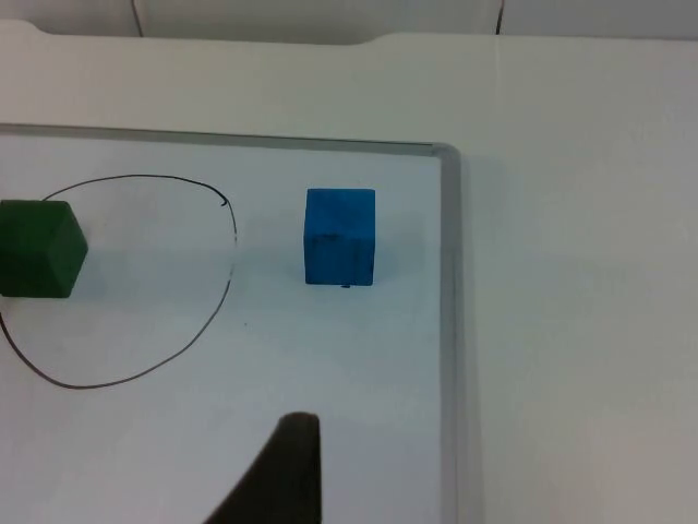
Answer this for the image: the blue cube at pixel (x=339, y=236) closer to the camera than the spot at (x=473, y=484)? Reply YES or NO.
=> NO
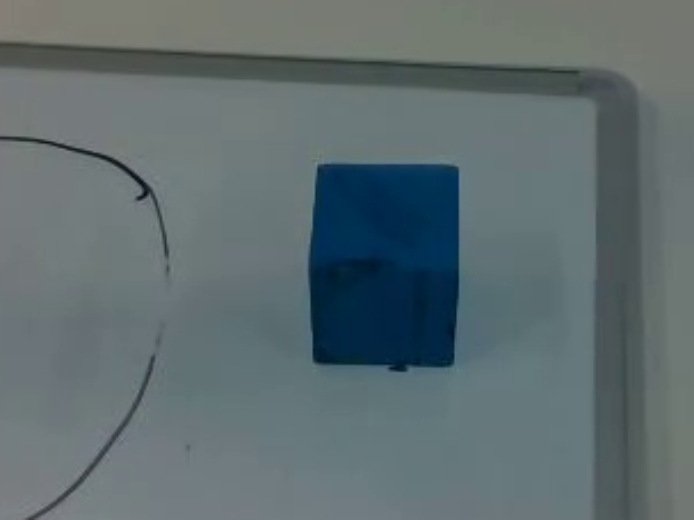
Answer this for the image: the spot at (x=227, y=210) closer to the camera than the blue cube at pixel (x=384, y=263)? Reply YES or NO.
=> NO
